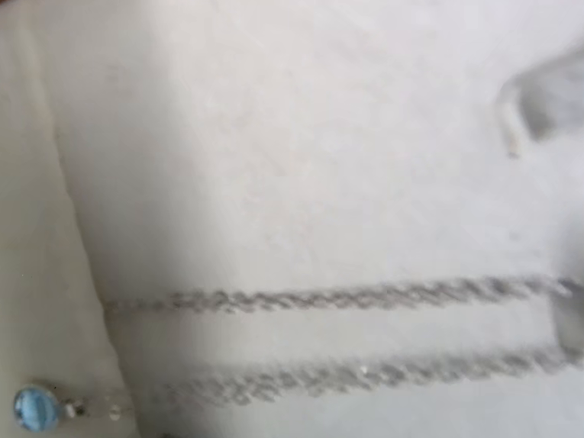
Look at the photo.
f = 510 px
**Tell me the distance between the camera and the pendant at (x=37, y=407). (in meters) Round it. Digits only.**
0.10

**How far off is the spot at (x=448, y=159) from whoever took this picture? (in meters) Round it. Digits only.**
0.08

**Compute the depth of the spot at (x=217, y=54) in camera coordinates. (in meters) Round it. Digits only.**
0.08

**What's the camera depth reading for the spot at (x=299, y=19)? (in meters) Round it. Digits only.**
0.08

**Need depth of the spot at (x=423, y=133) from the camera. (in meters) Round it. Digits only.**
0.08

**How far away does the spot at (x=427, y=75) sit from the point where this was shot? (in meters) Round it. Digits only.**
0.08

**Could you estimate how far the spot at (x=219, y=147) is from the camera? (in meters) Round it. Digits only.**
0.09

